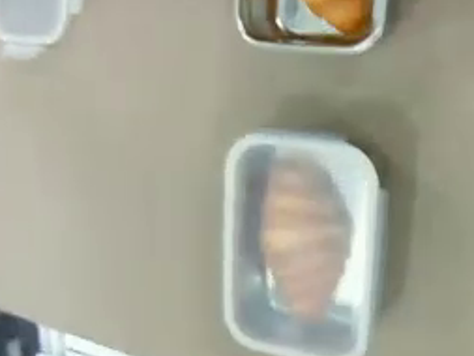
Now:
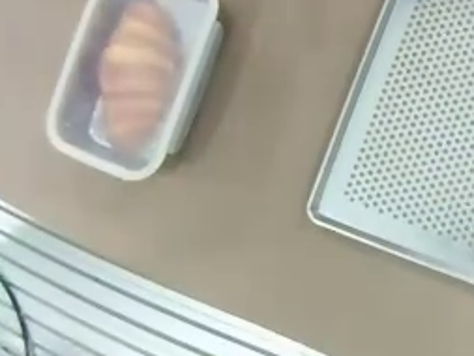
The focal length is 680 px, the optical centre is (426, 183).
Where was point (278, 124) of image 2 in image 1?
[470, 262]
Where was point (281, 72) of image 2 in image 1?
[459, 206]
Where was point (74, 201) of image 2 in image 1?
out of view
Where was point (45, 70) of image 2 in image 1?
[195, 243]
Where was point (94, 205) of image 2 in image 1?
out of view
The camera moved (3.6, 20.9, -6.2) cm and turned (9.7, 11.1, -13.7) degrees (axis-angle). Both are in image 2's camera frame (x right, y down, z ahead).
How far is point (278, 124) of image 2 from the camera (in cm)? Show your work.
In image 1: (470, 262)
Lens distortion: small
Without the rotation = (470, 262) rotated by (-9.7, -11.1, 13.7) degrees = (303, 375)
Shift in y = 375 - 124 = 251 px
Pixels from centre = 375 - 183 = 192 px
Depth = (focal length * move down - pixels from centre * move ahead) / shift = (680 * 20.9 - 192 * (-6.2)) / 251 = (14212 - (-1190.4)) / 251 = 15402.4 / 251 = 61.4 cm
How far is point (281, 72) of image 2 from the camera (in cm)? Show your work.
In image 1: (459, 206)
Lens distortion: small
Without the rotation = (459, 206) rotated by (-9.7, -11.1, 13.7) degrees = (306, 315)
Shift in y = 315 - 72 = 243 px
Pixels from centre = 315 - 183 = 132 px
Depth = (focal length * move down - pixels from centre * move ahead) / shift = (680 * 20.9 - 132 * (-6.2)) / 243 = (14212 - (-818.4)) / 243 = 15030.4 / 243 = 61.9 cm
